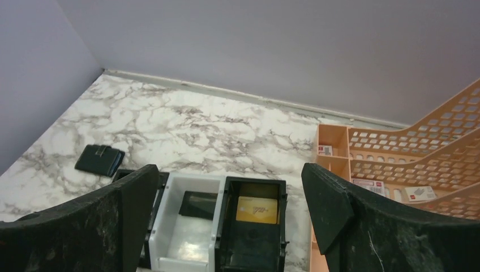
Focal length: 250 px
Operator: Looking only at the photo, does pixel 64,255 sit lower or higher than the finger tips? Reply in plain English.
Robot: Pixel 64,255 is lower in the photo.
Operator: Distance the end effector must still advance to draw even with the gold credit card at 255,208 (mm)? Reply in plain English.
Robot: The gripper's remaining advance to be level with the gold credit card at 255,208 is 141 mm.
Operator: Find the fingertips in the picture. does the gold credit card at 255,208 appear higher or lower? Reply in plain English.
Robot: In the picture, the gold credit card at 255,208 appears lower than the fingertips.
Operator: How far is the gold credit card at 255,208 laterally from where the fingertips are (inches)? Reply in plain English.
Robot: The sideways correction needed to align the end effector with the gold credit card at 255,208 is 1.5 in right.
